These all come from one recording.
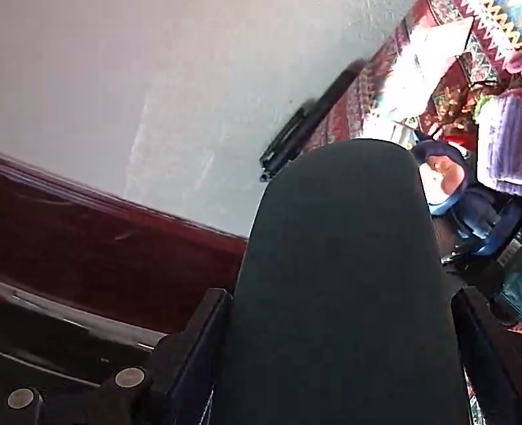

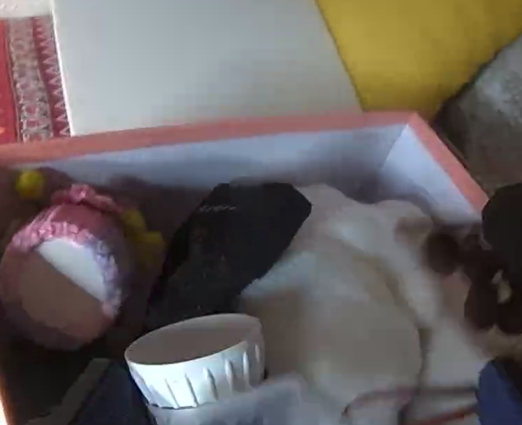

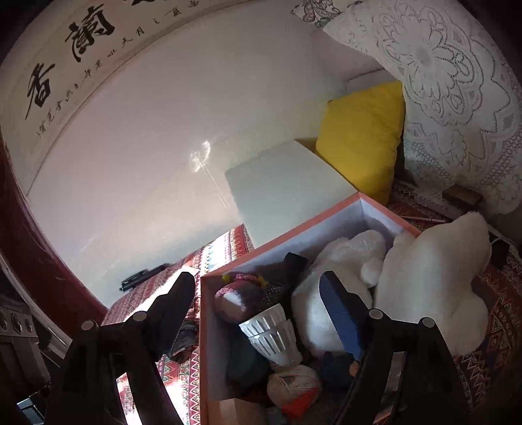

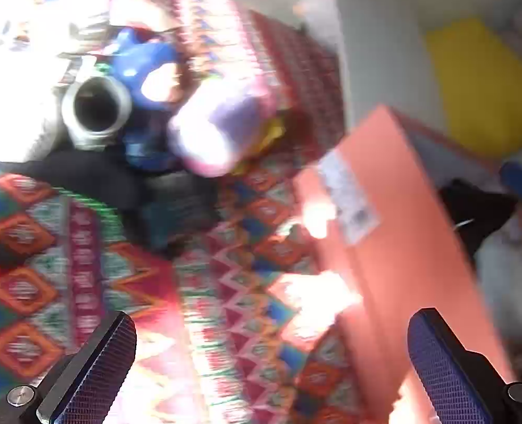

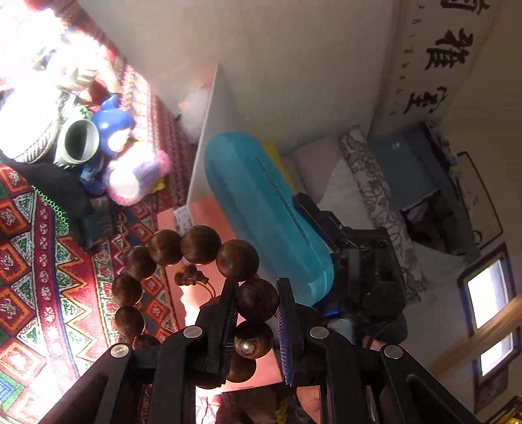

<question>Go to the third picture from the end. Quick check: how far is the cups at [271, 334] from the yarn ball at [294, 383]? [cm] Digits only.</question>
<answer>7.0</answer>
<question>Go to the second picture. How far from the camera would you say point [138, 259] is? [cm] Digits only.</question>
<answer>24.4</answer>
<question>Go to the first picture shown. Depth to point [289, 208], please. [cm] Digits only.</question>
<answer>12.7</answer>
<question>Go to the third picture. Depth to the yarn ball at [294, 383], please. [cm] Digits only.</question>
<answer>17.4</answer>
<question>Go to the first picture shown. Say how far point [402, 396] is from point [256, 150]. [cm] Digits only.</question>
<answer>82.8</answer>
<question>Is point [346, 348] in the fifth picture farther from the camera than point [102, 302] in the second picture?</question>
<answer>No.</answer>
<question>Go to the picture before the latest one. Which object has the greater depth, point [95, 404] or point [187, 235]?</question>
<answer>point [187, 235]</answer>
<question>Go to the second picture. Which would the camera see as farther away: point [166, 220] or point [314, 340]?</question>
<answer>point [166, 220]</answer>
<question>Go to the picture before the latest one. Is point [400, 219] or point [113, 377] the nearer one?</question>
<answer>point [113, 377]</answer>
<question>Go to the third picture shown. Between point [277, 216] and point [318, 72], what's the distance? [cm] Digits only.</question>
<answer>63.9</answer>
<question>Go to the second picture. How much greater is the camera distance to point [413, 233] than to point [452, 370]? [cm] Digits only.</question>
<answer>6.8</answer>
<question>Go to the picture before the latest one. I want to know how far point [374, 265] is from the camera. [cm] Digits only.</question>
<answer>26.9</answer>
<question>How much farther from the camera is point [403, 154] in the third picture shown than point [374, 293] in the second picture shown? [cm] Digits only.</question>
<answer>22.1</answer>
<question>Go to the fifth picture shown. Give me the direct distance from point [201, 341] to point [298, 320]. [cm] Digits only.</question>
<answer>4.2</answer>
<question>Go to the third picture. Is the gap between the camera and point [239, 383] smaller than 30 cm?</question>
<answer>Yes.</answer>
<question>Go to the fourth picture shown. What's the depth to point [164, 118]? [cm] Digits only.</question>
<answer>25.7</answer>
